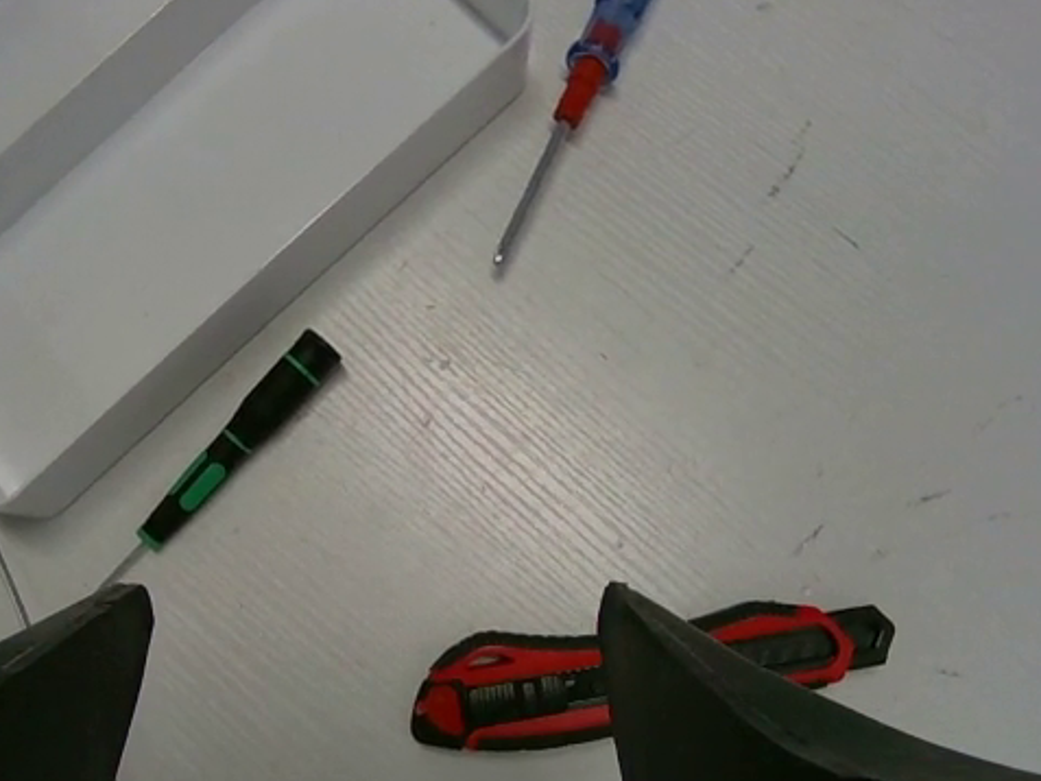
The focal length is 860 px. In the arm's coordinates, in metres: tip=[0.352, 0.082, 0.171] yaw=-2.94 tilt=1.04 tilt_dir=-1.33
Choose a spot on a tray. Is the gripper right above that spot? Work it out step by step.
Tray: pixel (38, 232)
Going straight down, the gripper lands at: (424, 626)
Offset right in the image ≈ -0.152 m
Offset up in the image ≈ 0.152 m
Image right, in the arm's axes = (cos(yaw), sin(yaw)) = (cos(-2.94), sin(-2.94)) = (-0.980, -0.200)
Image up, in the arm's axes = (-sin(yaw), cos(yaw)) = (0.200, -0.980)
Move = offset right · image right + offset up · image up = -0.152 · (-0.980, -0.200) + 0.152 · (0.200, -0.980) = (0.179, -0.119) m
New position = tip + move = (0.352, 0.082) + (0.179, -0.119) = (0.531, -0.037) m
Length of the move = √(0.179² + (-0.119)²) = 0.215 m
Lined up (within 0.02 m)? 0.215 ≥ 0.02, so no
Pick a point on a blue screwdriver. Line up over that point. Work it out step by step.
Blue screwdriver: pixel (590, 62)
Going straight down, the gripper lands at: (424, 626)
Offset right in the image ≈ 0.062 m
Offset up in the image ≈ 0.204 m
Image right, in the arm's axes = (cos(yaw), sin(yaw)) = (cos(-2.94), sin(-2.94)) = (-0.980, -0.200)
Image up, in the arm's axes = (-sin(yaw), cos(yaw)) = (0.200, -0.980)
Move = offset right · image right + offset up · image up = 0.062 · (-0.980, -0.200) + 0.204 · (0.200, -0.980) = (-0.020, -0.212) m
New position = tip + move = (0.352, 0.082) + (-0.020, -0.212) = (0.332, -0.130) m
Length of the move = √((-0.020)² + (-0.212)²) = 0.213 m
Lined up before the move (within 0.02 m)? 0.213 ≥ 0.02, so no
